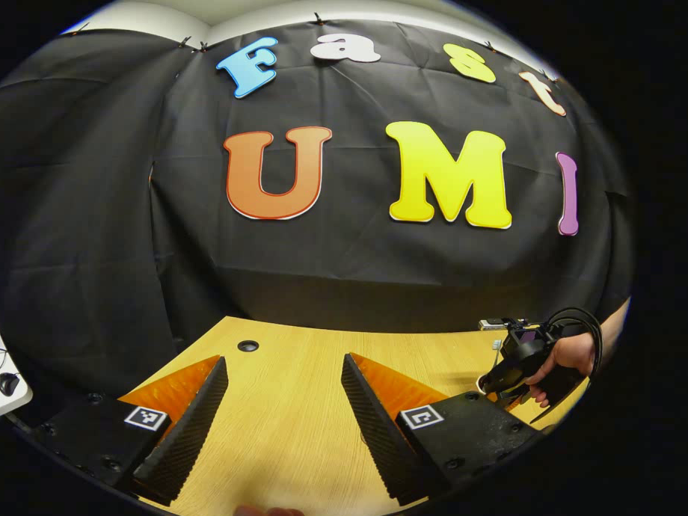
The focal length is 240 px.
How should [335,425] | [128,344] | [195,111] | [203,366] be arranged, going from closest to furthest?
[203,366]
[335,425]
[128,344]
[195,111]

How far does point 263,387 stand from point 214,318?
1.224 feet

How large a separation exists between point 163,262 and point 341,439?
669 millimetres

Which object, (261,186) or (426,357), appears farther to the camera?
(261,186)

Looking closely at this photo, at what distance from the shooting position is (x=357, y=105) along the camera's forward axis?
0.530 meters

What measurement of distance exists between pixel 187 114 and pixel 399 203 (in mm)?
686

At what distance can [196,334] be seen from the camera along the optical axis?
626mm

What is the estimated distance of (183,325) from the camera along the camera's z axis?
61.3 centimetres

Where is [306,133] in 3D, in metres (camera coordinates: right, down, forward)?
(-0.081, -0.372, 0.546)

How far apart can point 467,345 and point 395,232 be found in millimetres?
376

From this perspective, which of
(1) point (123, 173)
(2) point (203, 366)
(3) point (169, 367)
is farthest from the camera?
(1) point (123, 173)

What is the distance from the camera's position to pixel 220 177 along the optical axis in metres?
0.561

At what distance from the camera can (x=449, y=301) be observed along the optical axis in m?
0.584

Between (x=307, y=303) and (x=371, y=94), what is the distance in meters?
0.677

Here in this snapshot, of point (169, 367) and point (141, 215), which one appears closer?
point (169, 367)

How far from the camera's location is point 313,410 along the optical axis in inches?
12.35

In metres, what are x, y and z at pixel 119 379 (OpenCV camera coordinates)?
(-0.645, 0.430, 0.384)

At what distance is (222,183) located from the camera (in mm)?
563

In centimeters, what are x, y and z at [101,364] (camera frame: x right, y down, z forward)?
(-65.1, 35.1, 33.6)

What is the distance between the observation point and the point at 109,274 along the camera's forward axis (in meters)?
0.388

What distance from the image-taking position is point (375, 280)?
58.0 cm

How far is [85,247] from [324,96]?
2.573 ft

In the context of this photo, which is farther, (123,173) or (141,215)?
(141,215)
